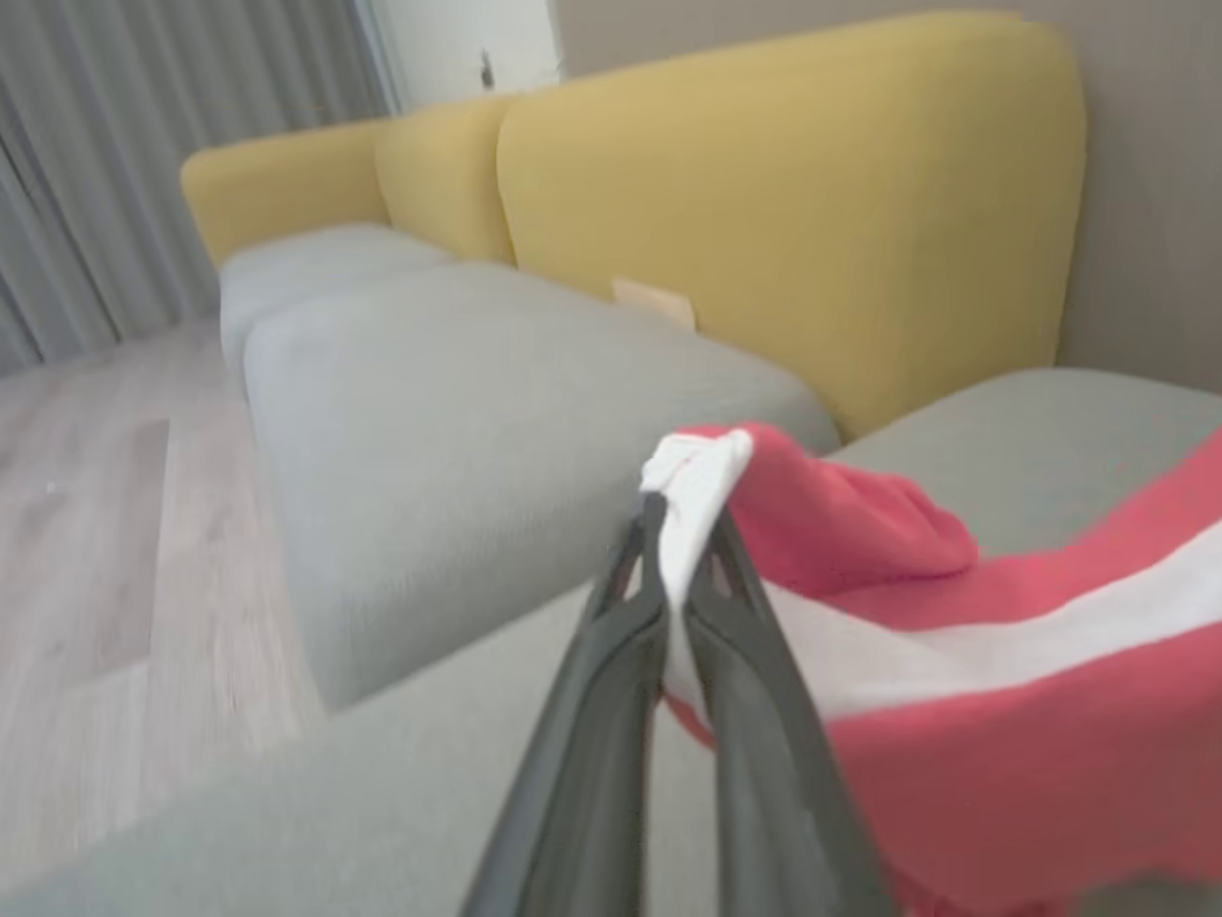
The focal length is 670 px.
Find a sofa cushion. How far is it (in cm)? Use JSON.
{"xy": [469, 396], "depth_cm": 75.1}
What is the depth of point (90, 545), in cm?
132.2
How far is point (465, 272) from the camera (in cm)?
139.9
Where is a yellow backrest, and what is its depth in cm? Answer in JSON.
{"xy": [820, 178], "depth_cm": 69.7}
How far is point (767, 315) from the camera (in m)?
0.842
